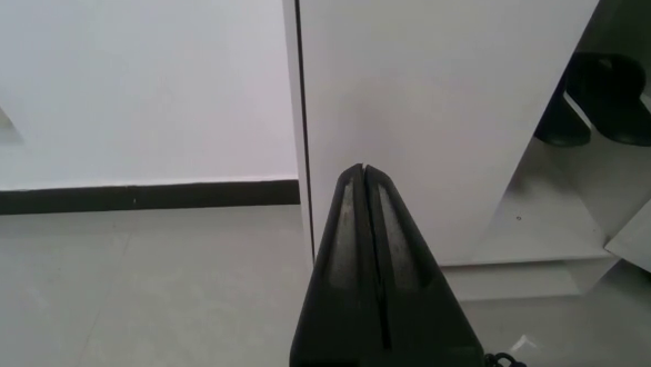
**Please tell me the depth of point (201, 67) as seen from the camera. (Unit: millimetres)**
around 587 mm

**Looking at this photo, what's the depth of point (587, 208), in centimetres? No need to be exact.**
around 60 cm

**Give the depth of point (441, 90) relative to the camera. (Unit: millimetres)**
around 325 mm

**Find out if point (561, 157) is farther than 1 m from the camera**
no

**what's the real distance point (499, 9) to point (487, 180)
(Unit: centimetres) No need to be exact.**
around 19 cm

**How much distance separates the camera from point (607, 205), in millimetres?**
around 554 mm

